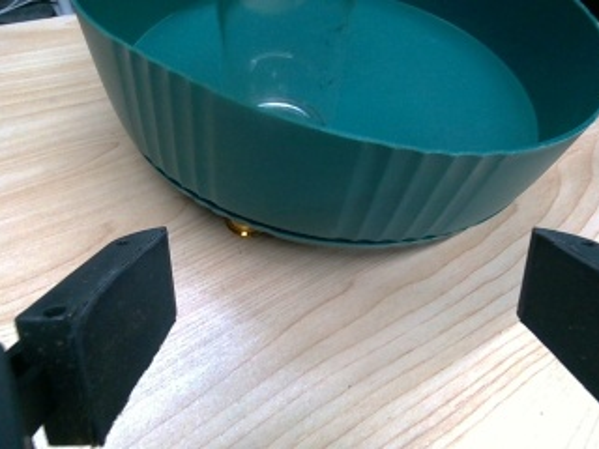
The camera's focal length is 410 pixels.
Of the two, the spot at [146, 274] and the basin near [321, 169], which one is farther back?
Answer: the basin near [321, 169]
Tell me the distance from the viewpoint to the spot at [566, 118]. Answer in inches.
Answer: approx. 8.7 in
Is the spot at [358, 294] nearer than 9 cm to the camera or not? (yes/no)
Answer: no
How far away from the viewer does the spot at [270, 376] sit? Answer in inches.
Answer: approx. 7.0 in
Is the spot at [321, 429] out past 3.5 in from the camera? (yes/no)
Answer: yes
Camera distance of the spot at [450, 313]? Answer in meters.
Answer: approx. 0.204 m
